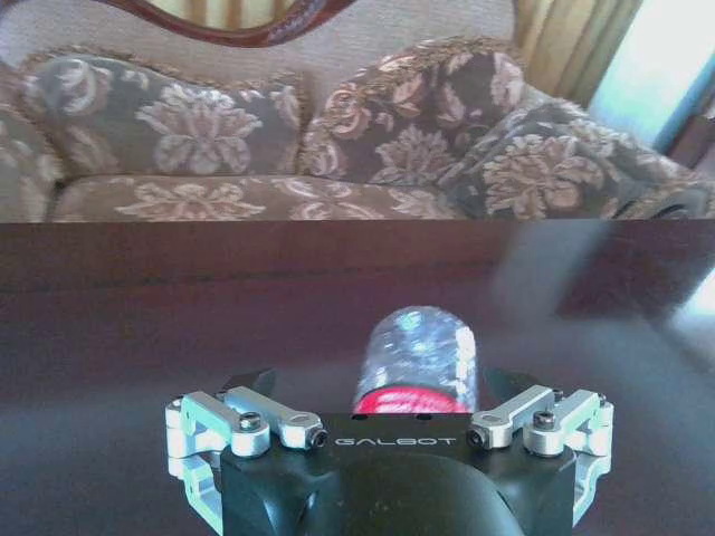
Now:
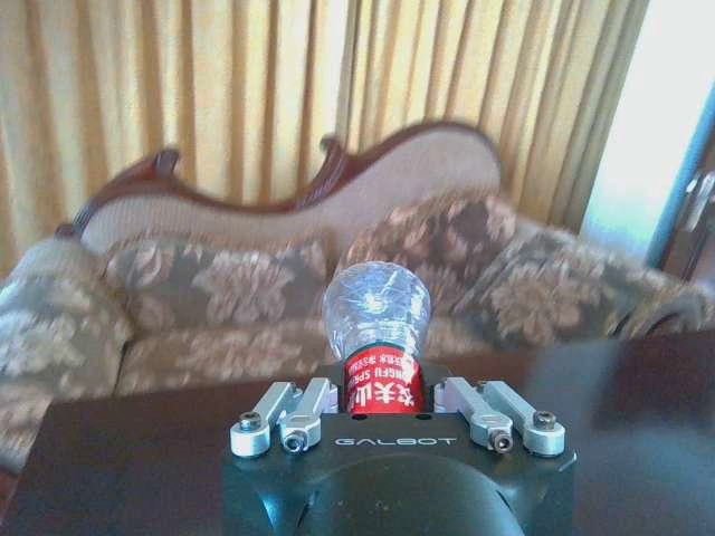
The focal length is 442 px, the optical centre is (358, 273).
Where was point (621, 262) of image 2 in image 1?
[634, 143]
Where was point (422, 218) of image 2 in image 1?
[418, 67]
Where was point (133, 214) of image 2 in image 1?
[57, 19]
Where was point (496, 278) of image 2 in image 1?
[492, 148]
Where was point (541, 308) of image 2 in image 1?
[538, 186]
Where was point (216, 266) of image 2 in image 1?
[166, 99]
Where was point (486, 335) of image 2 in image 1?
[471, 211]
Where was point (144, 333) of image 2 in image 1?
[78, 171]
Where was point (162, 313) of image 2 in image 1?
[99, 149]
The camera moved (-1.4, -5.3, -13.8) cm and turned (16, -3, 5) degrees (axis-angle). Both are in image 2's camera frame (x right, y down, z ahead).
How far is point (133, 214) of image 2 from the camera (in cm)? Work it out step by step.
Match in image 1: (57, 19)
Lens distortion: small
Without the rotation = (57, 19) rotated by (-16, 3, -5) degrees = (104, 191)
Disparity in x = 104 − 133 = -29 px
Pixels from centre = 104 − 358 = -254 px
Depth = (focal length × move right − pixels from centre × move ahead) ÷ disparity = (442 × (-1.4) − (-254) × (-13.8)) ÷ (-29) = (-618.8 − 3505.2) ÷ (-29) = -4124 ÷ (-29) = 142.2 cm
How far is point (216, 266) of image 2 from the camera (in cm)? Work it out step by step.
Match in image 1: (166, 99)
Lens distortion: small
Without the rotation = (166, 99) rotated by (-16, 3, -5) degrees = (195, 247)
Disparity in x = 195 − 216 = -21 px
Pixels from centre = 195 − 358 = -163 px
Depth = (focal length × move right − pixels from centre × move ahead) ÷ disparity = (442 × (-1.4) − (-163) × (-13.8)) ÷ (-21) = (-618.8 − 2249.4) ÷ (-21) = -2868.2 ÷ (-21) = 136.6 cm
